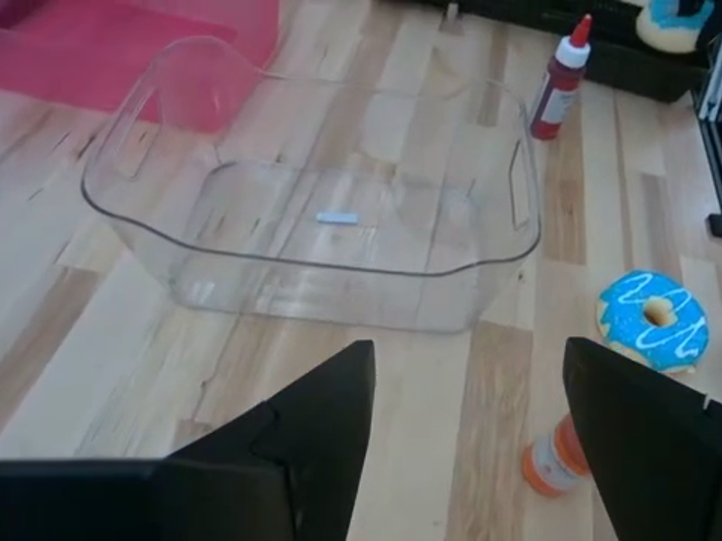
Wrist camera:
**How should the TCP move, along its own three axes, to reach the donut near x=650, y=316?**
right by 15.6 centimetres; down by 10.1 centimetres; forward by 24.3 centimetres

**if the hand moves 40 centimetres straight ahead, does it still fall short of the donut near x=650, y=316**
no

